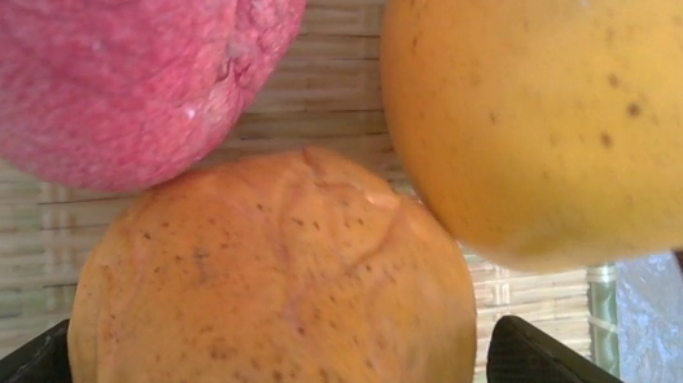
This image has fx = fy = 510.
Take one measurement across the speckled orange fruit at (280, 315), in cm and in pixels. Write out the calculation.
True span: about 6.6 cm
Opposite edges: (73, 315), (476, 315)
Apparent span = 476 - 73 = 403 px
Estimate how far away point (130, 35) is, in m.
0.061
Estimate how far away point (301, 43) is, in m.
0.116
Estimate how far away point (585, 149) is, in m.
0.067
